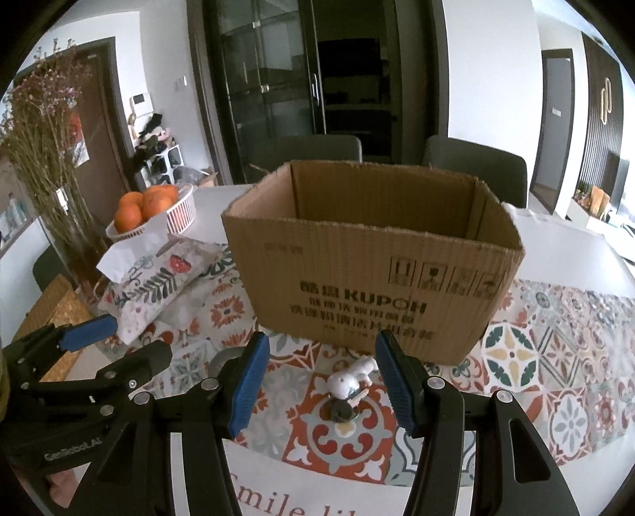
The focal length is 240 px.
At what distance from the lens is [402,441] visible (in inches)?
6.81

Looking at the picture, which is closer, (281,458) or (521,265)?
(281,458)

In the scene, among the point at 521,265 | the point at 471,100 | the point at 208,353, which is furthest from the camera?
the point at 471,100

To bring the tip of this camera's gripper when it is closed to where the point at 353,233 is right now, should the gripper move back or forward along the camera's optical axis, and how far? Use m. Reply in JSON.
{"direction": "forward", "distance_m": 0.024}

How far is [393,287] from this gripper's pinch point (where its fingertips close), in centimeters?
7.1

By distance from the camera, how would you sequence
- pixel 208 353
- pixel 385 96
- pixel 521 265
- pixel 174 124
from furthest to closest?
1. pixel 174 124
2. pixel 385 96
3. pixel 521 265
4. pixel 208 353

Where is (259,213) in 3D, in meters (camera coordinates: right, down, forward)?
(-0.063, -0.061, 0.239)

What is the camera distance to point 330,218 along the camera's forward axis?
31.8 centimetres

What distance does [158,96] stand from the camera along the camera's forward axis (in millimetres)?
1218

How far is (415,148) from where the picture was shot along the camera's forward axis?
1350mm

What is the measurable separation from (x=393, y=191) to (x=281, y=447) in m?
0.29

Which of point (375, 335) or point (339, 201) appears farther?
point (339, 201)

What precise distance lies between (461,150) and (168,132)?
196.1cm

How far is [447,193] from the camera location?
241mm

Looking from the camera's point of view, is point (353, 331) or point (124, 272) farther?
point (124, 272)

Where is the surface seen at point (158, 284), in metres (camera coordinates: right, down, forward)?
(-0.236, 0.017, 0.300)

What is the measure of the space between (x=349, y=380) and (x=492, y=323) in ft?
0.66

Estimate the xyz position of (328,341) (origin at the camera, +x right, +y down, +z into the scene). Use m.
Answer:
(0.007, 0.072, 0.254)

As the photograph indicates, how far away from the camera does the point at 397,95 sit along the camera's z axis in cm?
116.8

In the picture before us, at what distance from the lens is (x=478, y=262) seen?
13.3 cm

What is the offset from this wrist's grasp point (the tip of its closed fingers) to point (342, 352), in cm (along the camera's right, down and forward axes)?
(2.2, 4.9, 12.4)

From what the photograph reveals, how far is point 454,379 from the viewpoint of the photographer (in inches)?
8.27

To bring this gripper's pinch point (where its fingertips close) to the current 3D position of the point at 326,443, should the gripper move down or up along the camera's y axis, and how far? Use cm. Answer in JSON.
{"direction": "down", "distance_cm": 11.6}

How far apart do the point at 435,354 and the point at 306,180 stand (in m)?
0.25

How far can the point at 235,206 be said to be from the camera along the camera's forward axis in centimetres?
20.0

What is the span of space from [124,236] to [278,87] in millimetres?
1374

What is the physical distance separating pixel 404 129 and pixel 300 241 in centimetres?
153.3
